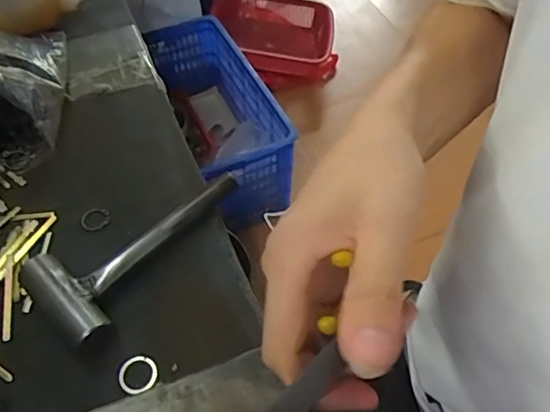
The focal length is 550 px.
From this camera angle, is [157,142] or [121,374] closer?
[121,374]

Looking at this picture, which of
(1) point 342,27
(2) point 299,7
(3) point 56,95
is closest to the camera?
(3) point 56,95

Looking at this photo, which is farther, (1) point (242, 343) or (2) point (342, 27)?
(2) point (342, 27)

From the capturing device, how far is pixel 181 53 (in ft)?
4.648

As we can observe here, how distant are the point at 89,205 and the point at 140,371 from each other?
15.4 centimetres

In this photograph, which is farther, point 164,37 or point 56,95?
point 164,37

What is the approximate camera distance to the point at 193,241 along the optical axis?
426mm

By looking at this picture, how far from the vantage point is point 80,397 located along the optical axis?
36.6 centimetres

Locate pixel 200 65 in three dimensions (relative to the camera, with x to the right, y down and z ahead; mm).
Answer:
(-199, -376, 1456)

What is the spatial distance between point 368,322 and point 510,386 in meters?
0.160

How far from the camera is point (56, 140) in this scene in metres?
0.495

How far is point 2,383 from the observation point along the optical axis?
37.1 centimetres

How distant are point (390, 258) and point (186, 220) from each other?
0.222 m

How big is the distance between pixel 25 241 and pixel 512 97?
366 millimetres

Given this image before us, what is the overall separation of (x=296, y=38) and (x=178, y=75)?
0.489 m

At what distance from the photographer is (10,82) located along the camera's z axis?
1.473 feet

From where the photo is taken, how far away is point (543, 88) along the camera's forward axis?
278 mm

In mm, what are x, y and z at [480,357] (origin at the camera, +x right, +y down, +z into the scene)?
(130, 96, 345)

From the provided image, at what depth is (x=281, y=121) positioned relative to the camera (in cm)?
116.9

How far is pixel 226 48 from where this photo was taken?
4.560ft

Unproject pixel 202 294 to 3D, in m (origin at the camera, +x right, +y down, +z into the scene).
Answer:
(-0.053, 0.065, 0.400)

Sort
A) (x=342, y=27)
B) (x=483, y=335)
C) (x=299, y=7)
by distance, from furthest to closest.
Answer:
(x=342, y=27)
(x=299, y=7)
(x=483, y=335)

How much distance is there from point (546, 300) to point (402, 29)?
2.052 meters
